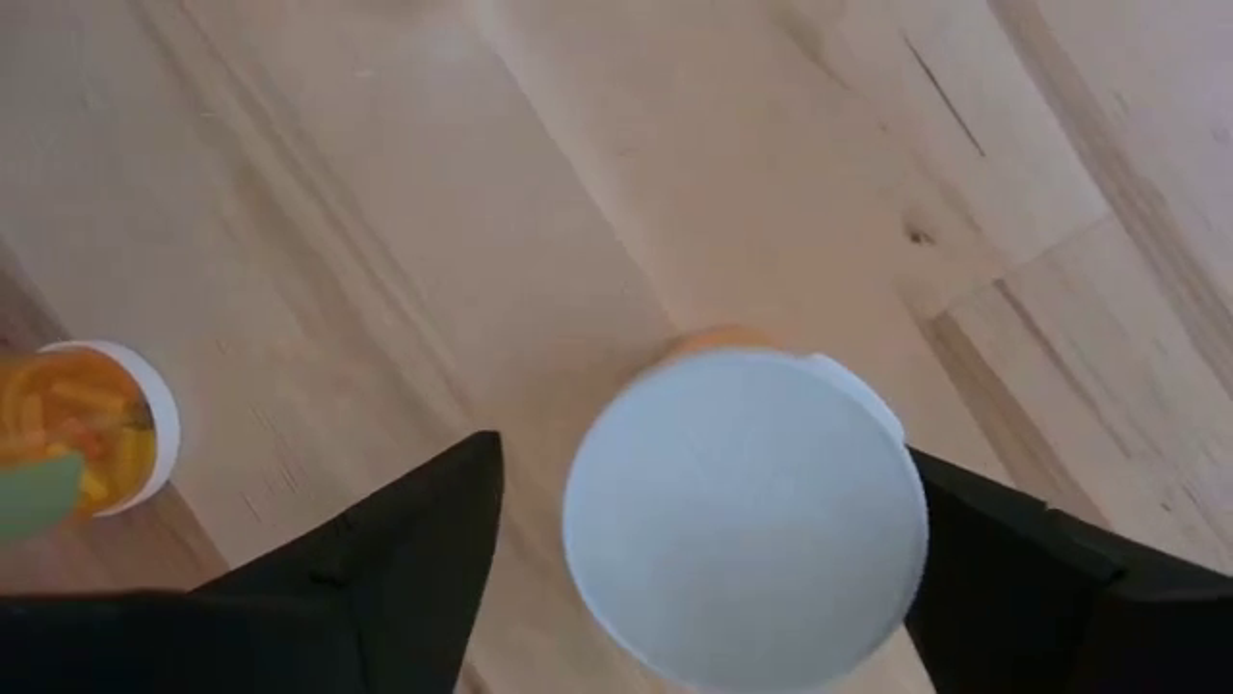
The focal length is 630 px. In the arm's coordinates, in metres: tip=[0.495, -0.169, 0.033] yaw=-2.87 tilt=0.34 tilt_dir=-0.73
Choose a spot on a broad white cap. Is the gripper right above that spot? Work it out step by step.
Broad white cap: at (742, 511)
Where the gripper would land: (686, 454)
Gap right in the picture ≈ 0.010 m
Gap up in the picture ≈ 0.001 m
Picture right, in the arm's axes = (cos(yaw), sin(yaw)) = (cos(-2.87), sin(-2.87)) = (-0.963, -0.268)
Picture up, in the arm's axes = (-sin(yaw), cos(yaw)) = (0.268, -0.963)
Move = gap right × picture right + gap up × picture up = 0.010 × (-0.963, -0.268) + 0.001 × (0.268, -0.963) = (-0.009, -0.004) m
New position = tip + move = (0.495, -0.169) + (-0.009, -0.004) = (0.486, -0.173) m
Distance to move = √((-0.009)² + (-0.004)²) = 0.010 m
Lined up (within 0.02 m)? 0.010 < 0.02, so yes
